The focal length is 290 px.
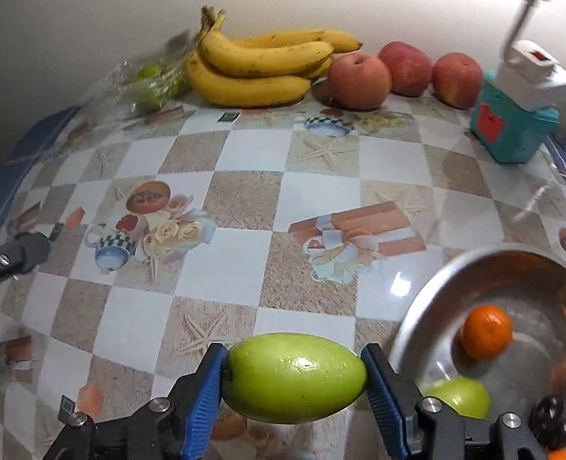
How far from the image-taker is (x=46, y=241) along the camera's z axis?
258 mm

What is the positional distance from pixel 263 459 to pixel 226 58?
1.263ft

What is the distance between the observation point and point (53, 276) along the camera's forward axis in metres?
0.229

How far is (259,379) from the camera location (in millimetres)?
87

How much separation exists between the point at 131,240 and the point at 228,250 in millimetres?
98

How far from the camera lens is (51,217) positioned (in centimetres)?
27.9

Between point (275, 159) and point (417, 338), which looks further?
point (275, 159)

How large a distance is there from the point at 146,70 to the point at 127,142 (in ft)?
0.572

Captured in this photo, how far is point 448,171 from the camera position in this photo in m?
0.244

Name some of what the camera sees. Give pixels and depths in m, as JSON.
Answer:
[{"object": "checkered table", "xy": [242, 197], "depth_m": 0.247}, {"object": "green mango", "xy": [293, 384], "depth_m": 0.086}, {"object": "metal bowl", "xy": [430, 291], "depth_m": 0.153}]

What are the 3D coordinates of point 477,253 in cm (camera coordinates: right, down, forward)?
(13.1, 1.1, 16.2)

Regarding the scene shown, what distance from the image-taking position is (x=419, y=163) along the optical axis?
0.251m

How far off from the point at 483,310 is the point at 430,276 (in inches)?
2.01

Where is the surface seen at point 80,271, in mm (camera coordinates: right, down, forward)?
(-198, 32, 228)

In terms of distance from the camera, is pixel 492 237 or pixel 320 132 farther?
pixel 320 132

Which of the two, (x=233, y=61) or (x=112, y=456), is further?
(x=233, y=61)

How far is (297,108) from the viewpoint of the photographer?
0.317 meters

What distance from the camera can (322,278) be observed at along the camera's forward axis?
19.9cm
